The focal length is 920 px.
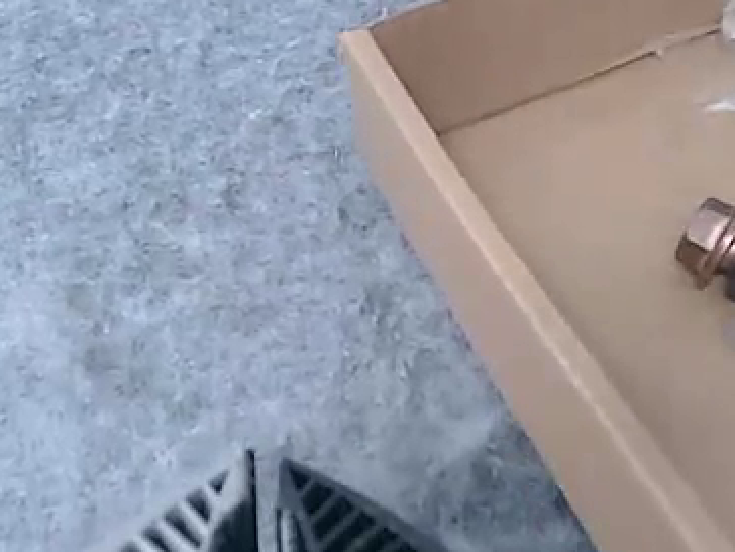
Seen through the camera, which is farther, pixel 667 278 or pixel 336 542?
pixel 667 278

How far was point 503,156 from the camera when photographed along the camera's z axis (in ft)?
0.76

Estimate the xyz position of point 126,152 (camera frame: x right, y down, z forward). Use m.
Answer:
(-0.063, -0.032, 0.240)

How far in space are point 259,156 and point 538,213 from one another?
0.07m

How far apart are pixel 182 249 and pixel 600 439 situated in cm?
11.7

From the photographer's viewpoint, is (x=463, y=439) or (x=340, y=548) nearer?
(x=340, y=548)

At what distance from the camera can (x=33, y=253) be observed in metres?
0.22

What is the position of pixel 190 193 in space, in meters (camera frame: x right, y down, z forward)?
(-0.045, -0.021, 0.231)

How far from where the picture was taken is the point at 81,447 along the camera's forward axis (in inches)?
7.57

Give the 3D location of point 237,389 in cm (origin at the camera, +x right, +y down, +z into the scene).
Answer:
(-2.8, 2.5, 19.8)

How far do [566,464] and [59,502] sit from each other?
102 mm

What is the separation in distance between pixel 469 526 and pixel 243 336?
0.215 ft

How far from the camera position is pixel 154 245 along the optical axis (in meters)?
0.22

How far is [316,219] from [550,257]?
0.06 m

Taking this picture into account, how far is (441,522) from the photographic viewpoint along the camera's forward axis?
179mm

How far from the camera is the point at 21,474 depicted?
189 mm

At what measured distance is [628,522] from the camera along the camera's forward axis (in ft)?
0.47

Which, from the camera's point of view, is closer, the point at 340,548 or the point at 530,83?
the point at 340,548

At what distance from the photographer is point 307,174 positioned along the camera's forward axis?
0.23 m

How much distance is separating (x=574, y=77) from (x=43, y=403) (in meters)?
0.15

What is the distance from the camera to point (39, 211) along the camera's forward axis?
0.748ft
